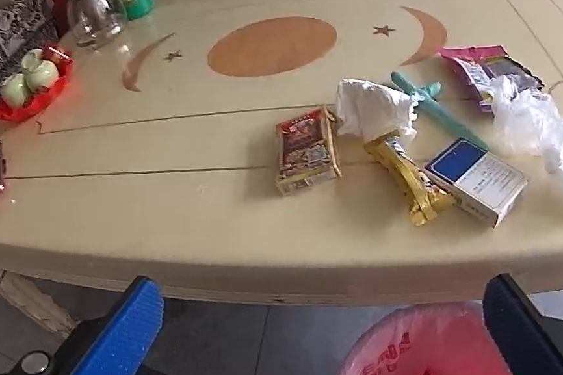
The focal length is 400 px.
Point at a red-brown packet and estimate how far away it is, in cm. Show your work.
Position in the image: (306, 151)
Opposite edges: (277, 154), (335, 146)
Size in the image = sqrt((335 - 277)**2 + (154 - 146)**2) = 59 px
Physical size ~ 6.0 cm
Depth = focal length * physical size / size in the image = 400 * 6.0 / 59 = 40.7 cm
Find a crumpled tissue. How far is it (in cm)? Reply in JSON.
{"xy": [374, 108], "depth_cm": 40.0}
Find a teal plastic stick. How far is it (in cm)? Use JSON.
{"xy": [433, 104], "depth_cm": 43.5}
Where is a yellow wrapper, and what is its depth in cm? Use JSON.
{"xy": [406, 175], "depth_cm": 34.3}
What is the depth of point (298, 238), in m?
0.352
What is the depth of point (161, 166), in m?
0.448
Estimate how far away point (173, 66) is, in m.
0.615
